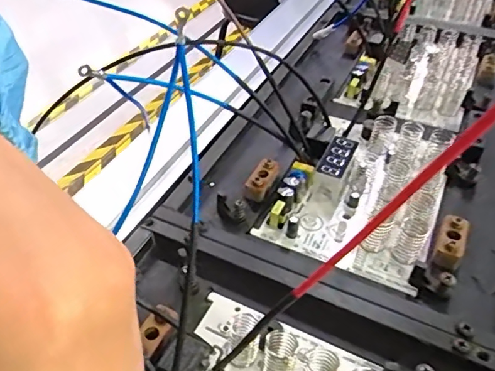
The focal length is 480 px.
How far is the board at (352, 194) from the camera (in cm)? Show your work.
Edge pixels: (250, 230), (417, 293)
True size ≈ 11.1 cm
Apparent size = √((417 - 250)² + (293 - 230)²) = 178 px
Distance from the camera = focal length × true size / apparent size = 480 × 11.1 / 178 = 29.9 cm
